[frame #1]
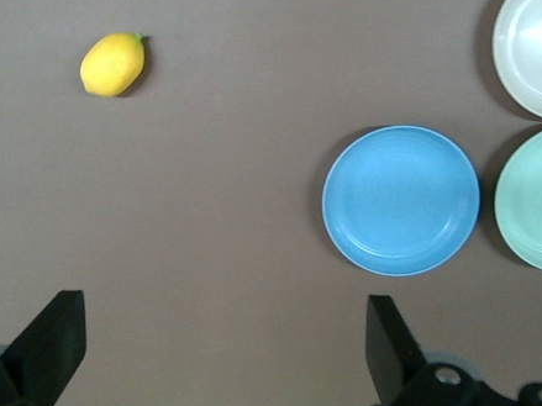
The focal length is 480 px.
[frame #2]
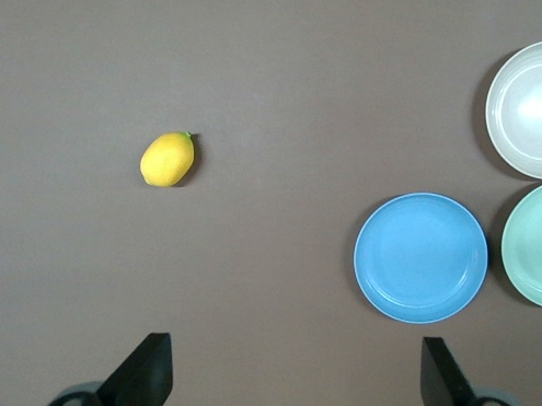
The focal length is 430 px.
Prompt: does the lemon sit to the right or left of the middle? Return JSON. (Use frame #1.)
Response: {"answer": "left"}

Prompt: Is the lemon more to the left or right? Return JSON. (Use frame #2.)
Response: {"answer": "left"}

